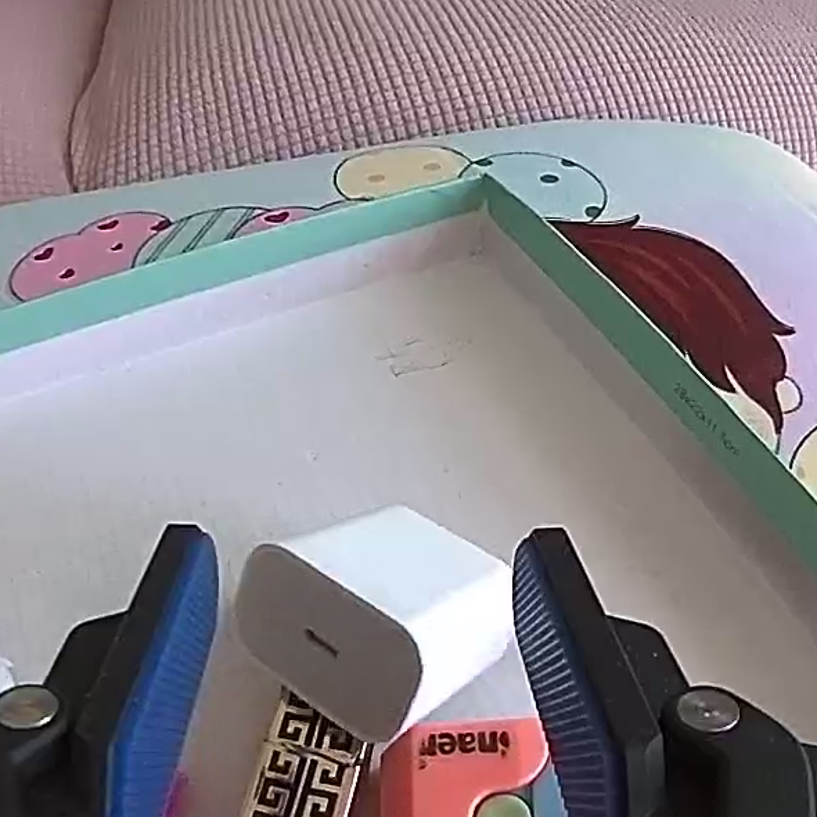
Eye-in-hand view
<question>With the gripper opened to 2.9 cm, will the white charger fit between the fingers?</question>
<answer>No</answer>
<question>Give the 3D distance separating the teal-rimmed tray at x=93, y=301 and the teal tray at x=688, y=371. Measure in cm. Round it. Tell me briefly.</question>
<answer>About 17 cm, straight-line.</answer>
